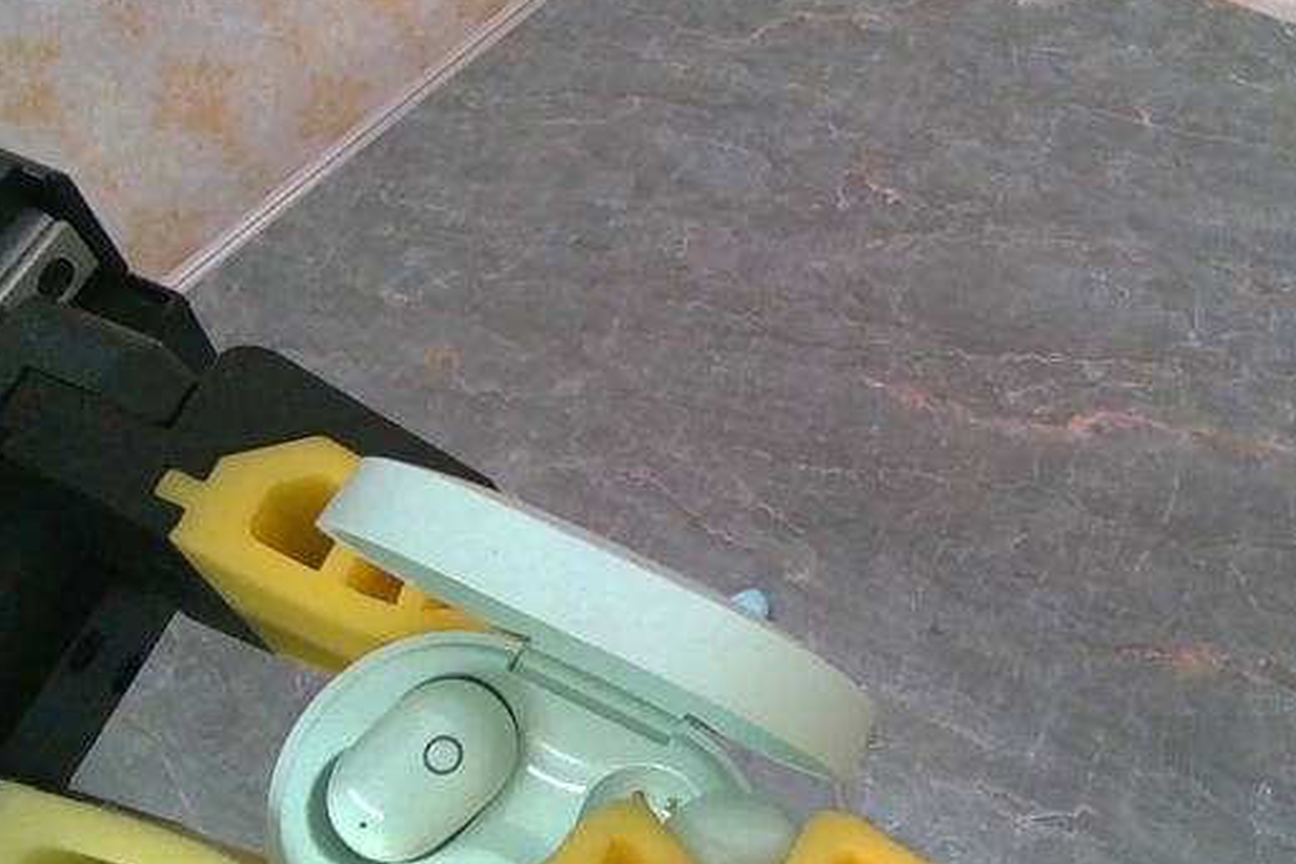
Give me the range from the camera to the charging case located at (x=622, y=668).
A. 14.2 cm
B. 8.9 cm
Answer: B
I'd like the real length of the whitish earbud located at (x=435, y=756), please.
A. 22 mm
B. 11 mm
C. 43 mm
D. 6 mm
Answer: A
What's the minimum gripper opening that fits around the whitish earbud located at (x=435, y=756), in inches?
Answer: 0.6 in
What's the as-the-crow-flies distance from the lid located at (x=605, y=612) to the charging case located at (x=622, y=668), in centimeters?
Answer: 0.7 cm
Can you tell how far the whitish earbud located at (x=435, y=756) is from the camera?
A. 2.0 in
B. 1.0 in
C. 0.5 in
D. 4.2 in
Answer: D
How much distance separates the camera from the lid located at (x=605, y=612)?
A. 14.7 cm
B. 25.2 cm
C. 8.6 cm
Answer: C
